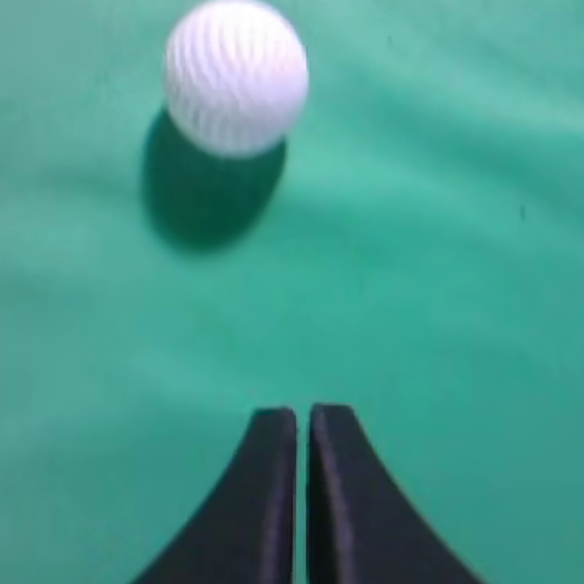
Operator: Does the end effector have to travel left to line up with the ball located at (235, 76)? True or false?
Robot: True
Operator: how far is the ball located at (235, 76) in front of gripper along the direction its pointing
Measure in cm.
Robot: Approx. 11.0 centimeters
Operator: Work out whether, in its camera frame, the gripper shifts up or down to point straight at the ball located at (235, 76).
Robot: Up
